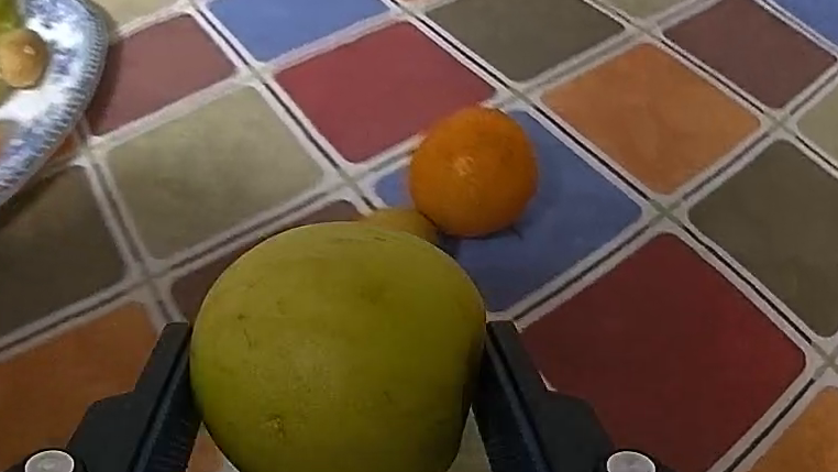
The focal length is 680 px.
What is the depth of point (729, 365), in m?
0.17
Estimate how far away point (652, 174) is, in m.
0.22
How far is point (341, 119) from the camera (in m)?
0.26
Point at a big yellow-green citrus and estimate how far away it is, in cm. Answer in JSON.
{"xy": [338, 366], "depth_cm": 8.9}
